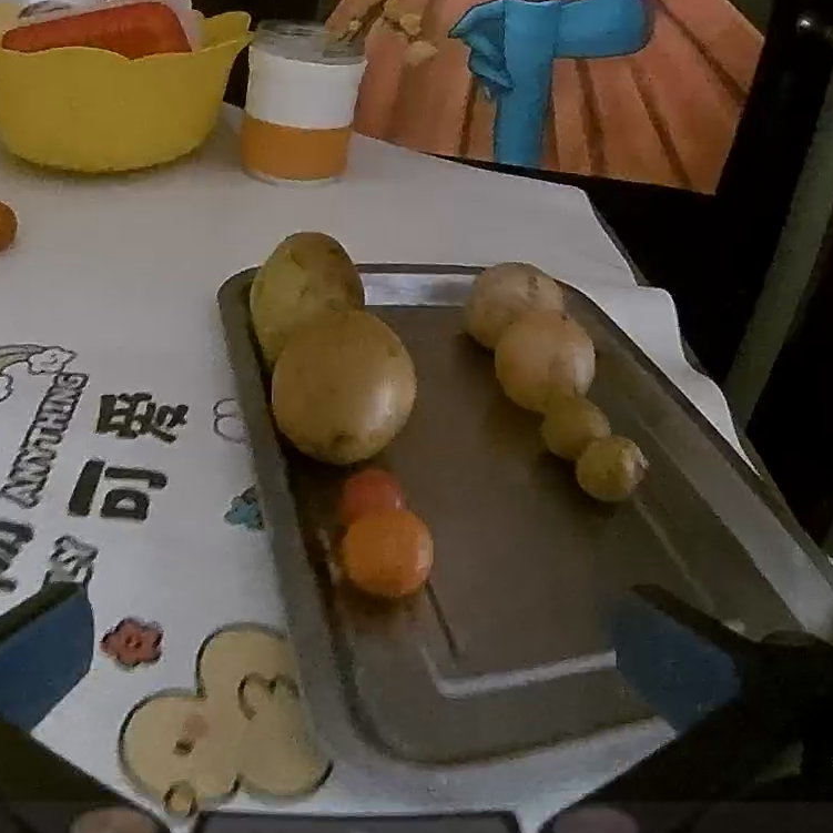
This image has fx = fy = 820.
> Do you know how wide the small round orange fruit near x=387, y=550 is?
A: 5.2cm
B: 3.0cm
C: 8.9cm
B
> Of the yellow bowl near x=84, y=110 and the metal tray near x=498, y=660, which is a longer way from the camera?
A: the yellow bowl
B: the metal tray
A
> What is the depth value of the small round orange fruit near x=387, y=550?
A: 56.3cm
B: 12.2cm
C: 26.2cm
C
